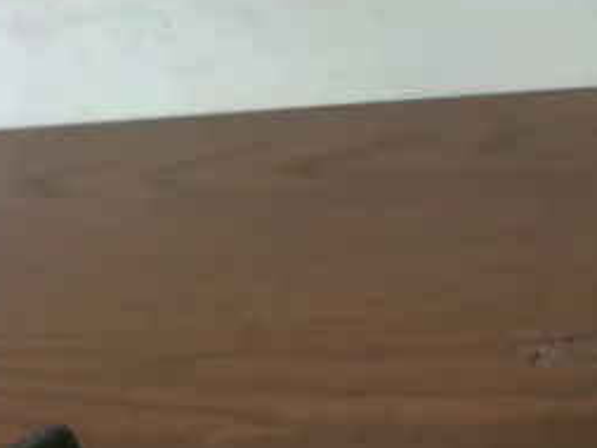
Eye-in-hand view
### Camera distance of the point at column 168, row 60 (mm)? A rough figure will do. Return JSON.
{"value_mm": 627}

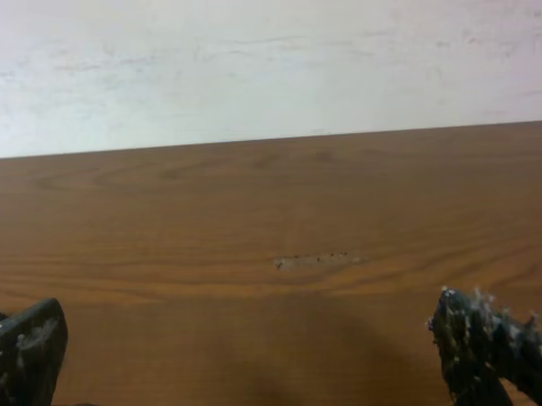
### Camera distance of the point at column 27, row 201 (mm)? A rough figure will do. Return JSON.
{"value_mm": 477}

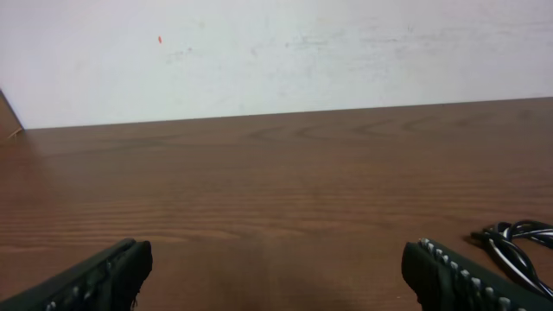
### Camera distance of the point at column 417, row 52 (mm)? A rough figure will do. Return JSON.
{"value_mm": 556}

